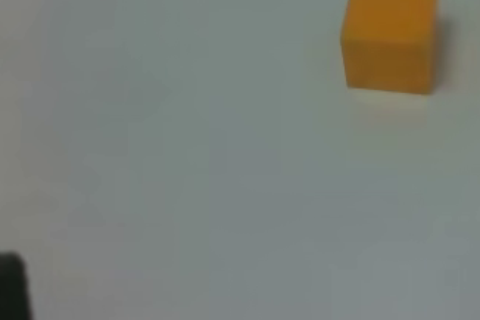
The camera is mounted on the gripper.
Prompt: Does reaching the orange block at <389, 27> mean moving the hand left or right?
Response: Right.

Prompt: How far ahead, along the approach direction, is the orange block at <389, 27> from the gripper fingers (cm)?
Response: 27.0 cm.

